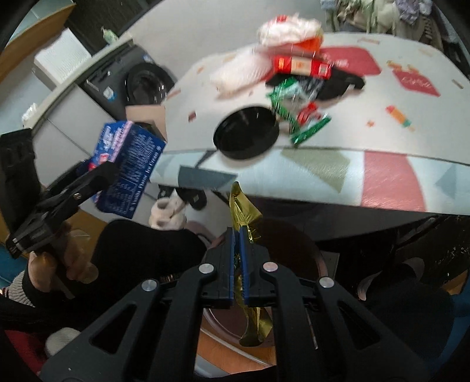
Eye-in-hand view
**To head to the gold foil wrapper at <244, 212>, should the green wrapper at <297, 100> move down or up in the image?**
down

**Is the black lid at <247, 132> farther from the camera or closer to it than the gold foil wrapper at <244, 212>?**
farther

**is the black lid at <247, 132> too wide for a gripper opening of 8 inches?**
nope

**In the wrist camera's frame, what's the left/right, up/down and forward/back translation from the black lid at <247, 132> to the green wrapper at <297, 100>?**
right: 2.4 inches, then up: 1.3 inches, then back: 1.9 inches

